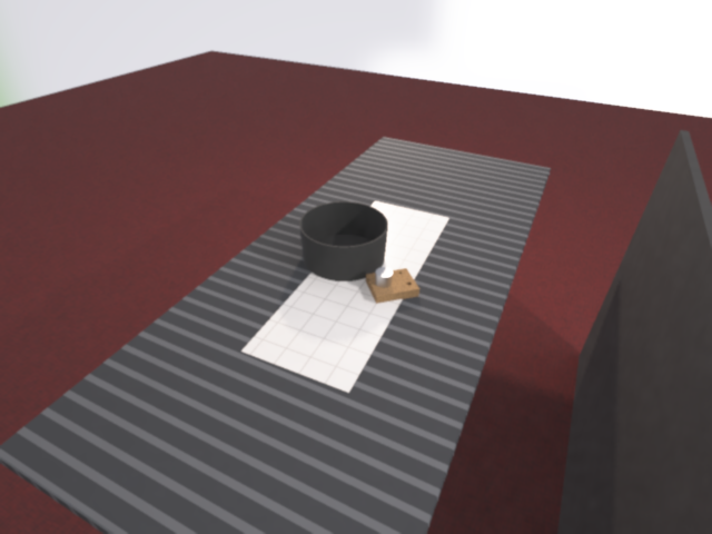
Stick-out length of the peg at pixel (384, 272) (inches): 1.1 inches
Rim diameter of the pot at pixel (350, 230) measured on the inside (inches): 7.2 inches
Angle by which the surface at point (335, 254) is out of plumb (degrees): 1°
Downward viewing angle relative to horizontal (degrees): 37°
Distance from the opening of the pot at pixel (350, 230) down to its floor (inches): 3.4 inches
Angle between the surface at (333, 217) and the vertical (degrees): 2°
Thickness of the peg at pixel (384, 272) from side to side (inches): 1.3 inches
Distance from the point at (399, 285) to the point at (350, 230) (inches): 9.3 inches
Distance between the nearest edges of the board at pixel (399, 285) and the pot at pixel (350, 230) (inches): 0.4 inches
